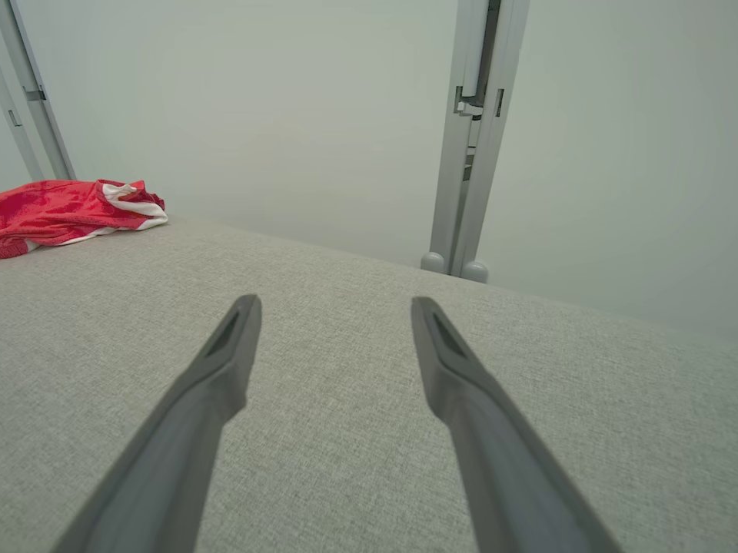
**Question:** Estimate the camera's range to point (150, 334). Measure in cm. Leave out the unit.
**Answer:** 26.8

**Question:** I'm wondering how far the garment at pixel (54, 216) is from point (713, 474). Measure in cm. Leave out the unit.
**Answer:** 59.5

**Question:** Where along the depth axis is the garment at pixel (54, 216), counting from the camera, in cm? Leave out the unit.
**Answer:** 39.5

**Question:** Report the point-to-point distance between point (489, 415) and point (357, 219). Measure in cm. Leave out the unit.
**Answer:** 63.9

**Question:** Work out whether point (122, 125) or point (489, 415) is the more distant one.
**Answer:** point (122, 125)

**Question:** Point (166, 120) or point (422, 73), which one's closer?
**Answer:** point (422, 73)

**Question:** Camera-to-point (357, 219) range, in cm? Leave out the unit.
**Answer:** 69.7

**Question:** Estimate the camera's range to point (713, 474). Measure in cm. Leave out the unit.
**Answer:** 20.4

